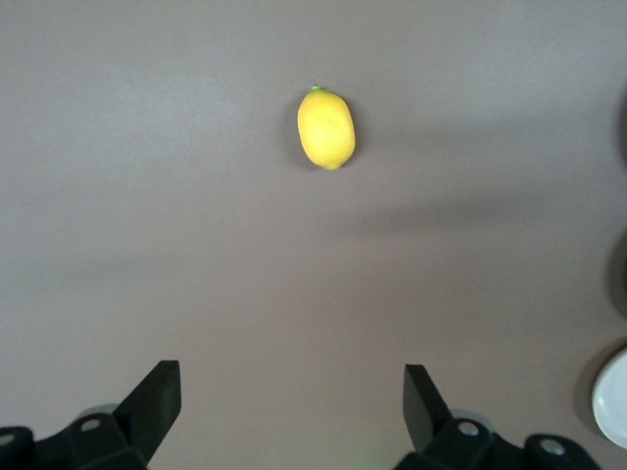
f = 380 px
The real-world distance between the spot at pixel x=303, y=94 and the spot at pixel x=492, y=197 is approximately 10.6 in.
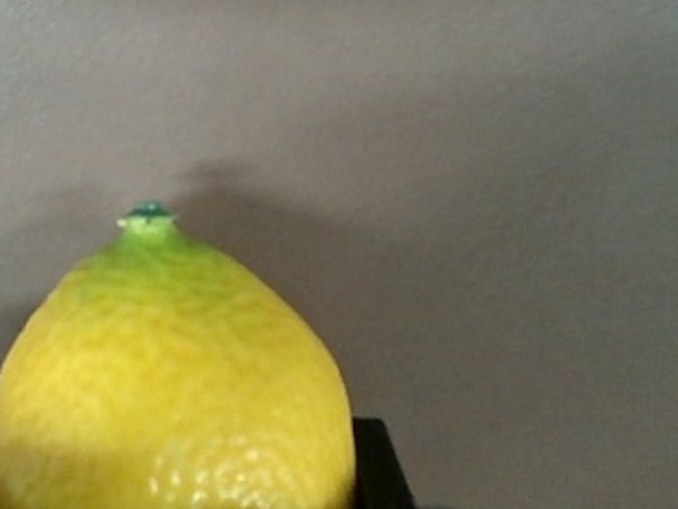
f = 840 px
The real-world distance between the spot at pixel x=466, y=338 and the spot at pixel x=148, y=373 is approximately 3.2 in.
